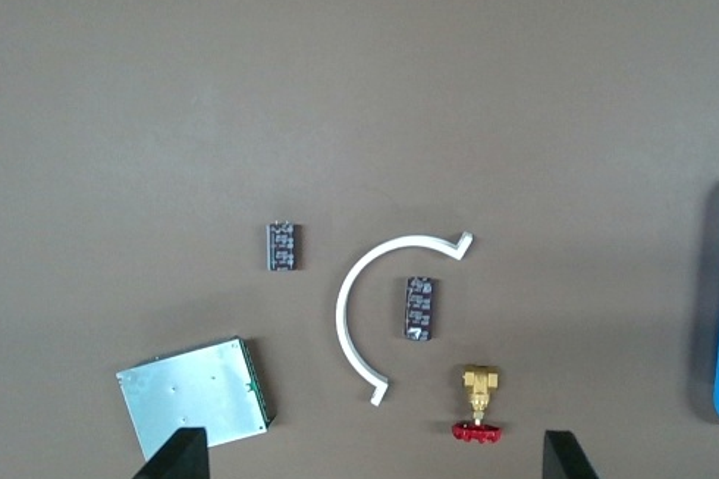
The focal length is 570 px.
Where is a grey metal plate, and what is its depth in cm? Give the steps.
Position in the image: (197, 391)
Edge pixels: (130, 417), (259, 382)
Size in the image = sqrt((259 - 130)^2 + (417 - 382)^2) = 134 px
Physical size ≈ 13.6 cm
Distance = focal length * physical size / size in the image = 570 * 13.6 / 134 = 57.9 cm
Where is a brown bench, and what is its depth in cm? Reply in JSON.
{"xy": [379, 34], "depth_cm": 57.6}
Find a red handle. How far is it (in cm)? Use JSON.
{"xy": [477, 432], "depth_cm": 57.0}
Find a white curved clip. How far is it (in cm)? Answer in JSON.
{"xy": [342, 315], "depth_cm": 57.7}
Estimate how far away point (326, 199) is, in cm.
58.9
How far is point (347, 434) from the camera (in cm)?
60.9
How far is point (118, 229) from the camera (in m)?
0.591
